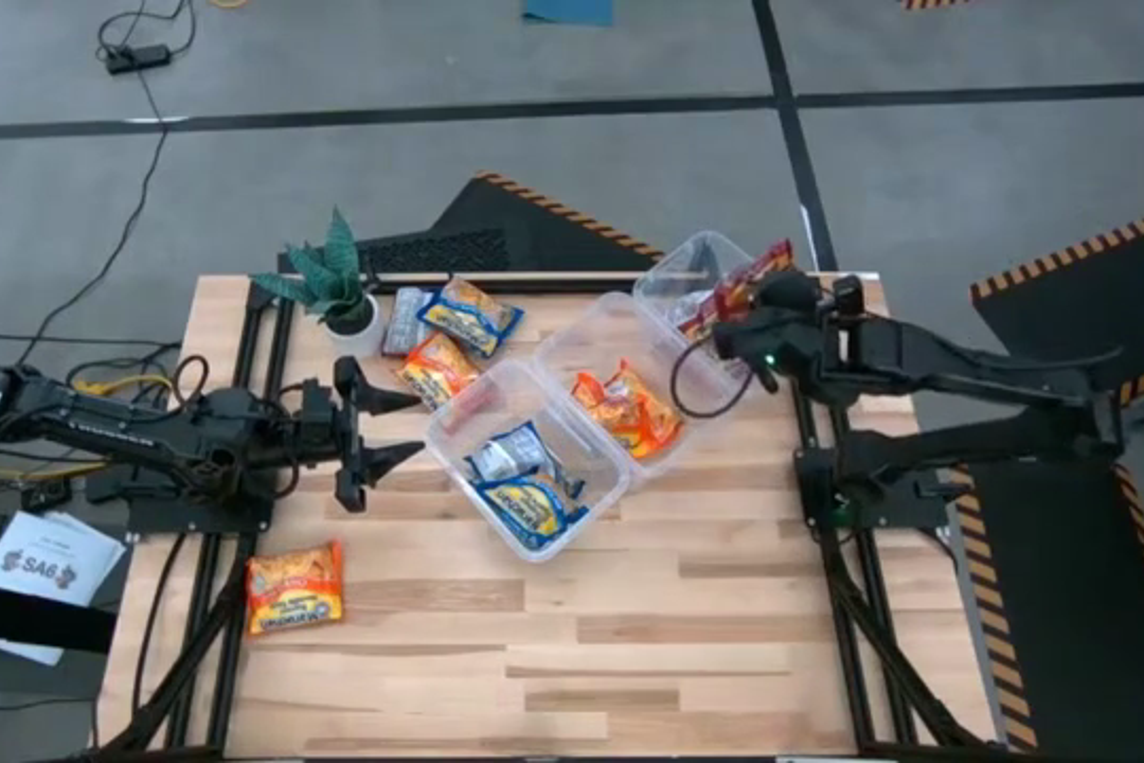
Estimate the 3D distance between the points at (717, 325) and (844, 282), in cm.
15.3
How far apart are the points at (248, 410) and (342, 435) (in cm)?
11.8
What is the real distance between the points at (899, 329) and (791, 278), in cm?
12.7
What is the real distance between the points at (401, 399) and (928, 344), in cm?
57.4
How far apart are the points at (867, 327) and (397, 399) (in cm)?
52.3
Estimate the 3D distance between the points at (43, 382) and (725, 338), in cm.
78.1
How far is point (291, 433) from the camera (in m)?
0.772
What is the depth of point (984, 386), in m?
0.671
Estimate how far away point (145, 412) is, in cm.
77.2
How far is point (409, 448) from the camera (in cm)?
77.4
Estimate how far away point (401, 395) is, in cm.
80.5
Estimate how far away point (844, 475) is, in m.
0.908
